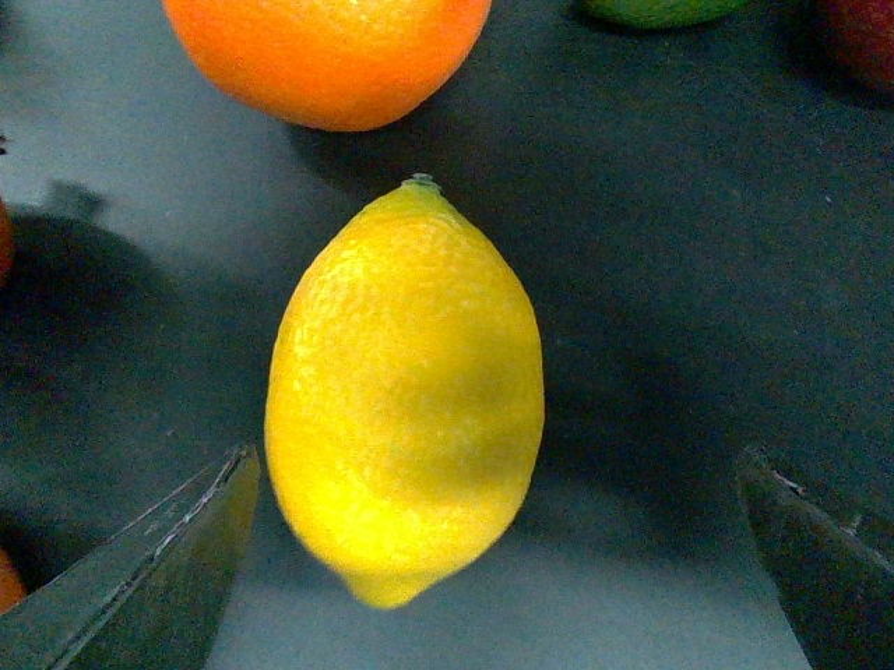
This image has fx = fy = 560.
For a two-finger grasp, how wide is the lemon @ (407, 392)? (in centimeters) approximately 7.0 centimeters
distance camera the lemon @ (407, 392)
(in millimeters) approximately 104 millimeters
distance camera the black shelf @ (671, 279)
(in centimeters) approximately 17.7 centimeters
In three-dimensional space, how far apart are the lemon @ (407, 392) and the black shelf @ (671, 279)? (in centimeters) approximately 11.1 centimeters
